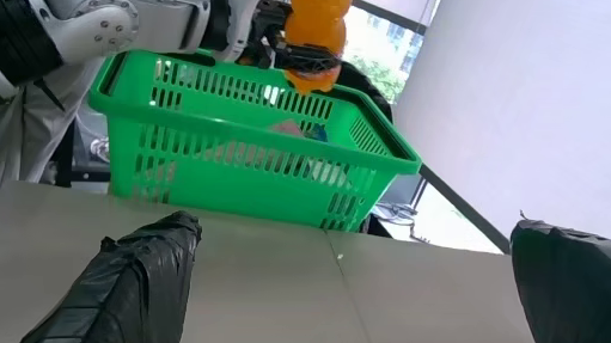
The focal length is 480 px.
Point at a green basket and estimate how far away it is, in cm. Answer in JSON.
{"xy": [195, 140], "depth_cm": 48.7}
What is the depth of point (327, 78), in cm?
46.4
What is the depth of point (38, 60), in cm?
30.4
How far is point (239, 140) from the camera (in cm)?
47.5
